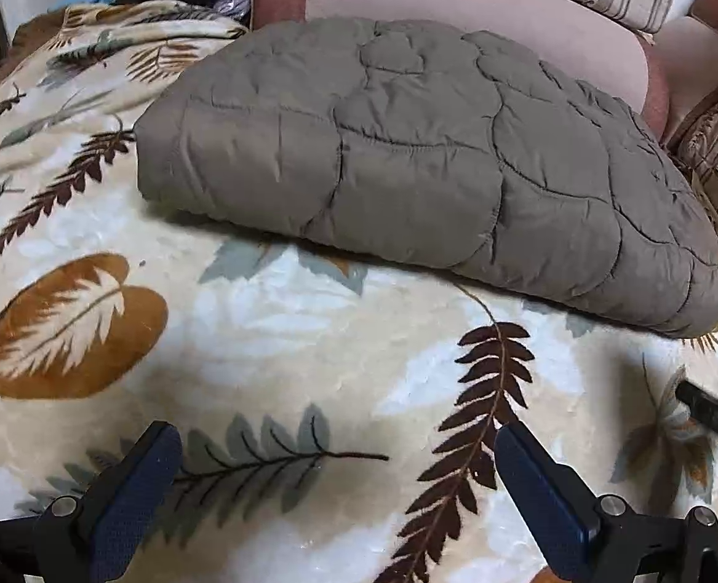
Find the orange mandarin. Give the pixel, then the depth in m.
I can't see the orange mandarin here.
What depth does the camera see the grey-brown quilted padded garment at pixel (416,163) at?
Looks like 0.203 m.
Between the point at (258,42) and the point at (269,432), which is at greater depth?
That's the point at (258,42).
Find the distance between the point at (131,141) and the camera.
That's 0.298 m.
